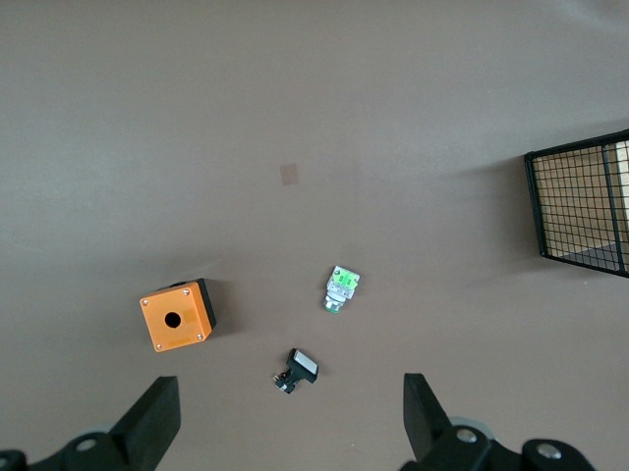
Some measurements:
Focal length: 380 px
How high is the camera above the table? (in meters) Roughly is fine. 0.56
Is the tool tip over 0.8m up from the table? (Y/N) N
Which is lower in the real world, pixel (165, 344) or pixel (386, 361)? pixel (386, 361)
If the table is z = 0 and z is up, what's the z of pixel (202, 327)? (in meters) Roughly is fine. 0.06
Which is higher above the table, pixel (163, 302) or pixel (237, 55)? pixel (163, 302)
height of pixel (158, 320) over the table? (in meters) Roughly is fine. 0.06
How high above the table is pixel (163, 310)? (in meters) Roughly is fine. 0.06
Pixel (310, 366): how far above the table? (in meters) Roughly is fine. 0.02
